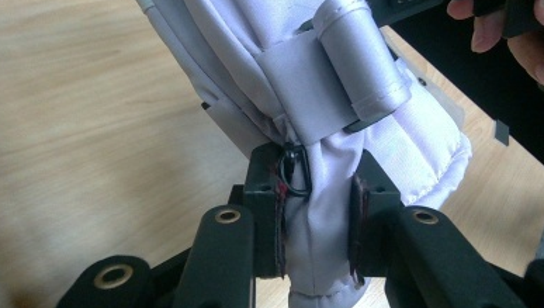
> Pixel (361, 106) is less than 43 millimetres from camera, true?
no
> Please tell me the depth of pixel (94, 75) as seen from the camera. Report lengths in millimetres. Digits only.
262
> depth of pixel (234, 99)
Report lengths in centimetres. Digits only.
9.9
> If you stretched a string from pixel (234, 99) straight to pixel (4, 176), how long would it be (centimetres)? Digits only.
19.0
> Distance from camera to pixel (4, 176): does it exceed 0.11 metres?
yes
